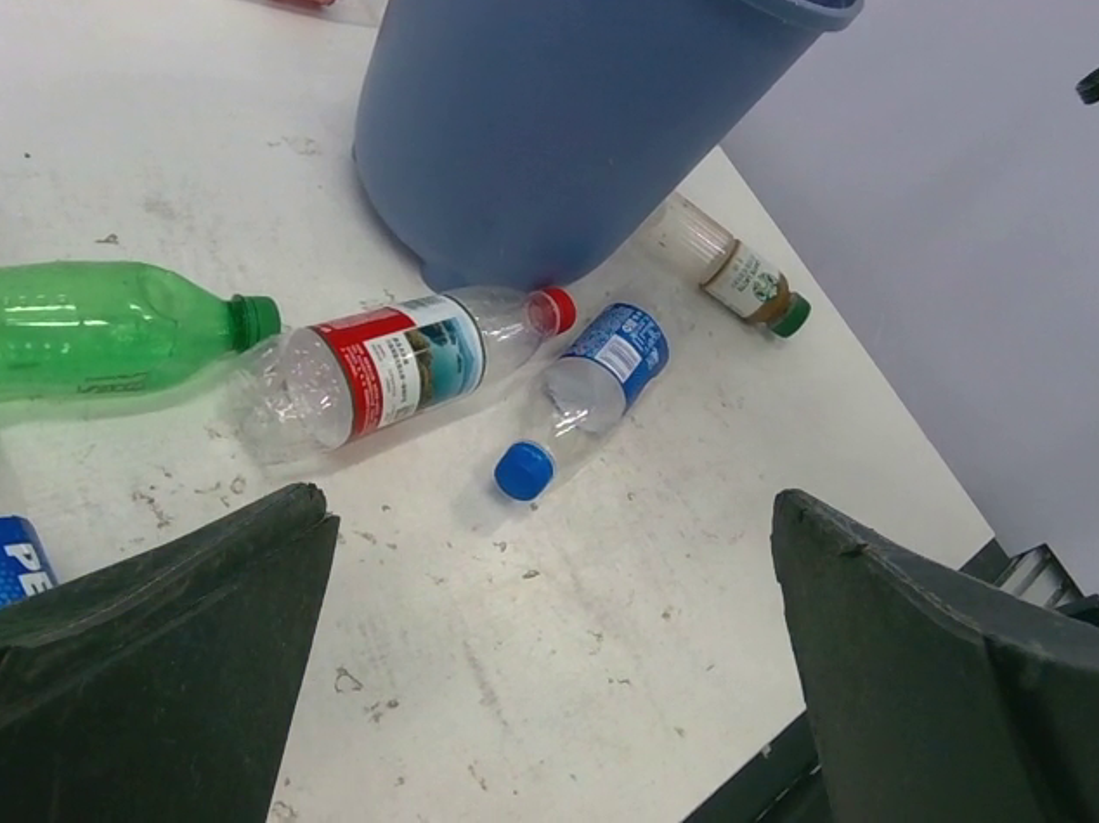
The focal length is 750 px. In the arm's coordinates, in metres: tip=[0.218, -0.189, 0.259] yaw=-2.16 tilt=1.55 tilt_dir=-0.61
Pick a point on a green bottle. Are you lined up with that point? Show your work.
Green bottle: at (49, 328)
Going straight down, the gripper lands at: (261, 757)
Gap right in the picture ≈ -0.138 m
Gap up in the picture ≈ 0.144 m
Picture right, in the arm's axes = (cos(yaw), sin(yaw)) = (cos(-2.16), sin(-2.16)) = (-0.556, -0.831)
Picture up, in the arm's axes = (-sin(yaw), cos(yaw)) = (0.831, -0.556)
Move = gap right × picture right + gap up × picture up = -0.138 × (-0.556, -0.831) + 0.144 × (0.831, -0.556) = (0.196, 0.035) m
Goal = tip + move = (0.218, -0.189) + (0.196, 0.035) = (0.414, -0.154) m
Length of the move = √(0.196² + 0.035²) = 0.199 m
Lined up (within 0.02 m)? 0.199 ≥ 0.02, so no
